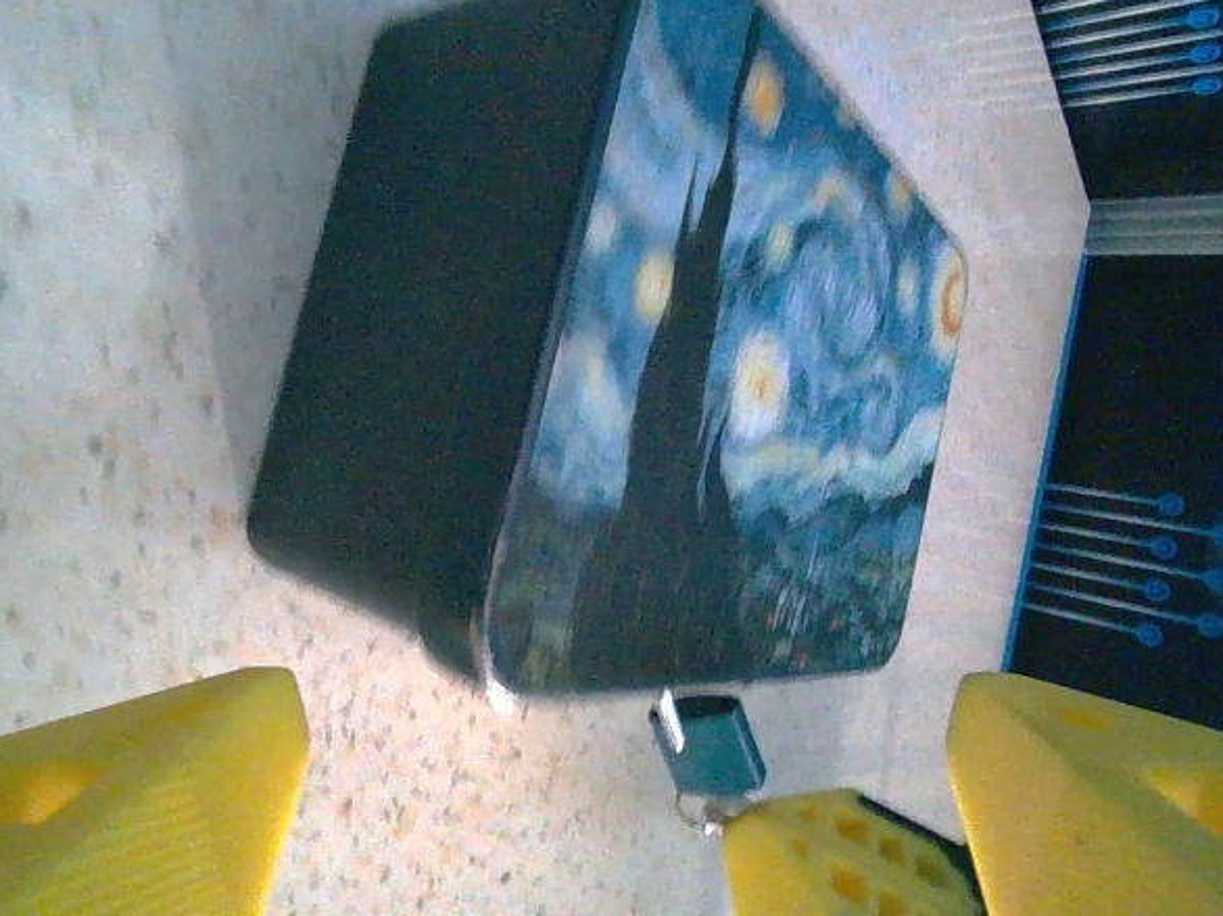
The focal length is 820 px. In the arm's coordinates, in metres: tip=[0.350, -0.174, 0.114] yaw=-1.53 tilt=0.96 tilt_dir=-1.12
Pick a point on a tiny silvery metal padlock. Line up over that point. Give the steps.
Tiny silvery metal padlock: pixel (708, 748)
Spot straight below the gripper: (447, 642)
Gap right in the picture ≈ 0.094 m
Gap up in the picture ≈ -0.065 m
Picture right, in the arm's axes = (cos(yaw), sin(yaw)) = (cos(-1.53), sin(-1.53)) = (0.041, -0.999)
Picture up, in the arm's axes = (-sin(yaw), cos(yaw)) = (0.999, 0.041)
Move = gap right × picture right + gap up × picture up = 0.094 × (0.041, -0.999) + (-0.065) × (0.999, 0.041) = (-0.061, -0.097) m
New position = tip + move = (0.350, -0.174) + (-0.061, -0.097) = (0.289, -0.271) m
Length of the move = √((-0.061)² + (-0.097)²) = 0.115 m
Lined up before the move (within 0.02 m)? 0.115 ≥ 0.02, so no
